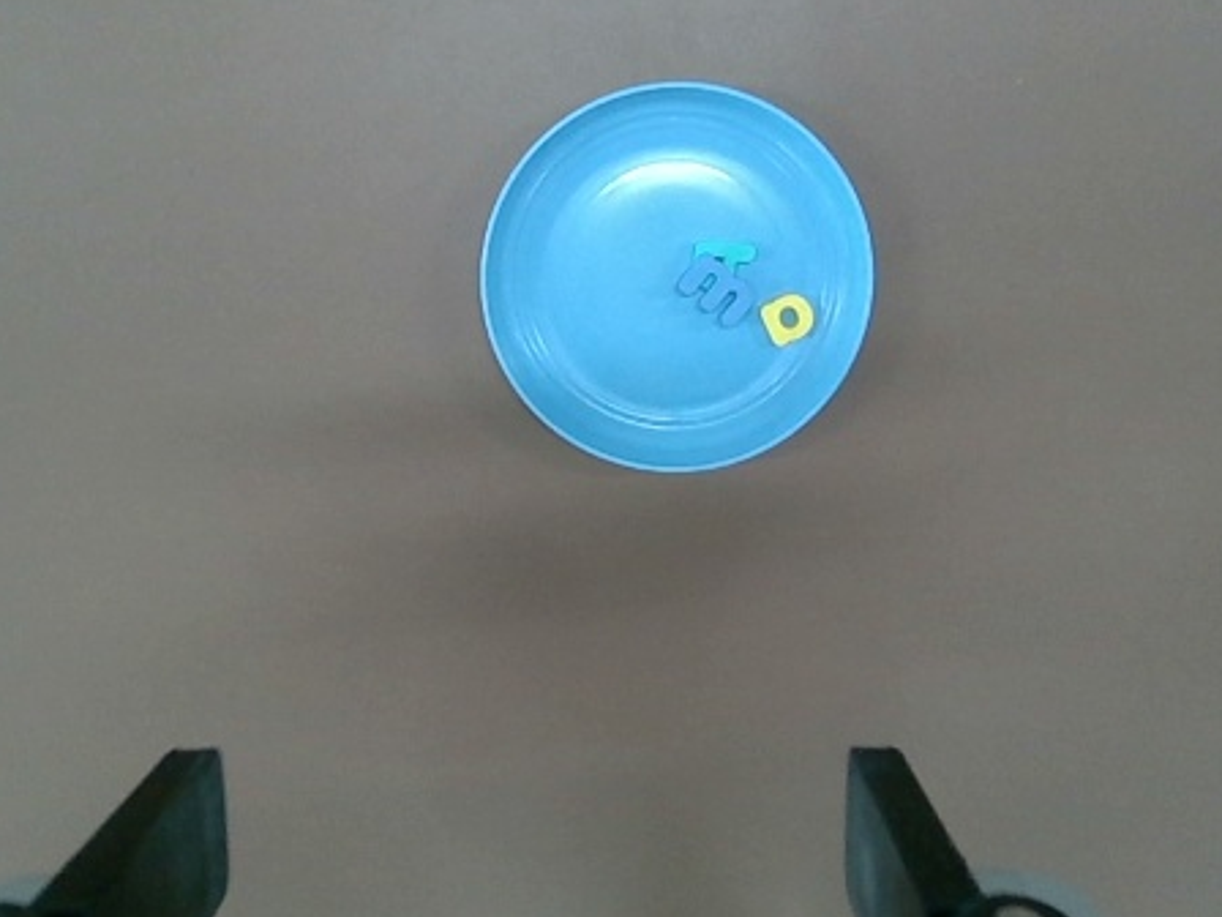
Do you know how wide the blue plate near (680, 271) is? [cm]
Something like 20 centimeters.
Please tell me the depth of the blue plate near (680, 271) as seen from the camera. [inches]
Maybe 22 inches.
